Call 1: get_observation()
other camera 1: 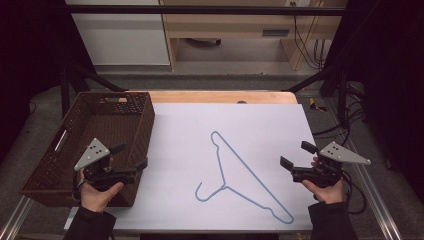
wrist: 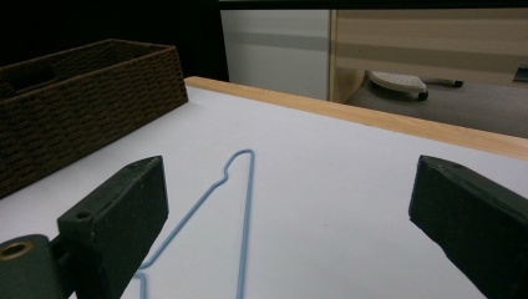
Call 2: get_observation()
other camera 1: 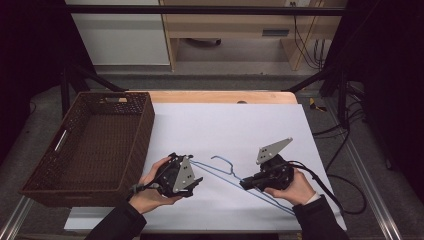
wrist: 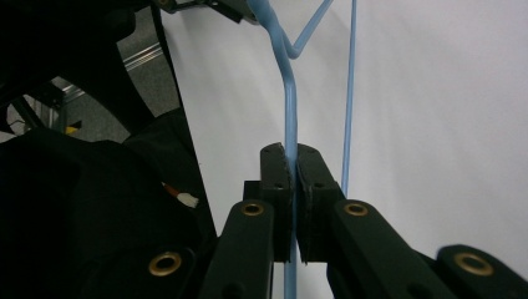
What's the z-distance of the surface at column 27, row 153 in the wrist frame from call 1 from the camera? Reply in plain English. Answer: Its depth is about 15.4 inches.
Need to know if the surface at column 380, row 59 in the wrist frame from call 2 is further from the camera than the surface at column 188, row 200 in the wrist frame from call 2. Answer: no
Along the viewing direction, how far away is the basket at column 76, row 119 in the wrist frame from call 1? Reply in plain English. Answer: Estimated at 16.9 inches.
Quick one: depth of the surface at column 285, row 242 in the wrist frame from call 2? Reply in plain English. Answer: 3.0 inches from the camera.
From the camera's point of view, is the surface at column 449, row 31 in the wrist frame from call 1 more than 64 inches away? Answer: no
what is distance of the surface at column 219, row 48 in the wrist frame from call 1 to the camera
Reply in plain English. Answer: I'd say 62.3 inches.
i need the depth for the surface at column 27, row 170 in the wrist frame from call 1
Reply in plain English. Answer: 15.6 inches.
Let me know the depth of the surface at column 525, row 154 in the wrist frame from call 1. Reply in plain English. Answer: About 14.5 inches.
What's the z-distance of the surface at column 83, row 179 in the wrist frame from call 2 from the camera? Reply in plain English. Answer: About 10.7 inches from the camera.
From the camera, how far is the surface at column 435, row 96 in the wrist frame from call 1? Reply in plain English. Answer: Roughly 67.3 inches.
